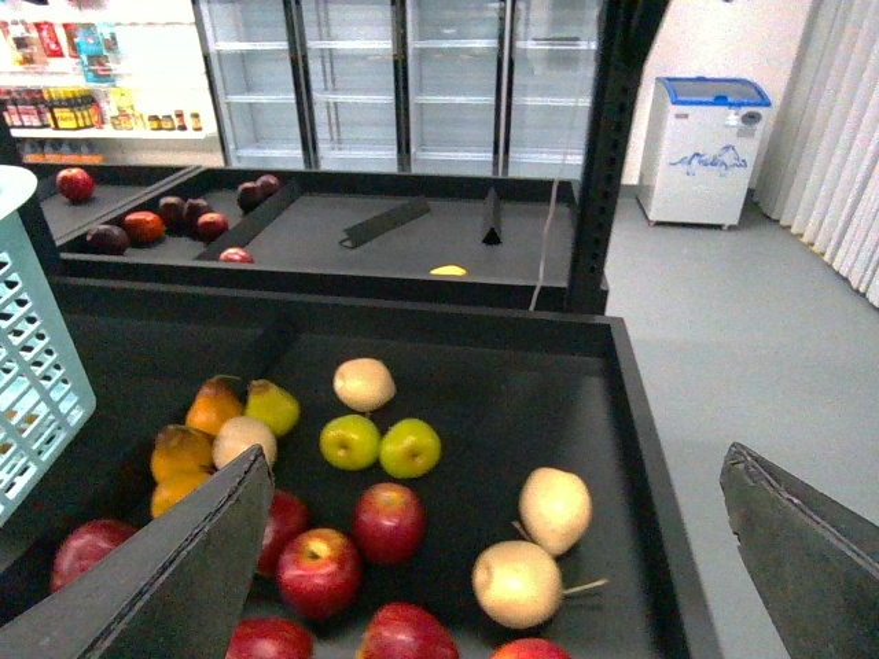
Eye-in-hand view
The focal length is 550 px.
<question>fingertips to the basket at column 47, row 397, forward component along the tool axis only (millimeters)? A rough figure will do. Just the number.</question>
<answer>252</answer>
<question>What lateral offset separates the basket from the gripper's fingertips (millimeters)? A rough figure will do. Just the number. Use signs: + is right.</question>
<answer>-304</answer>
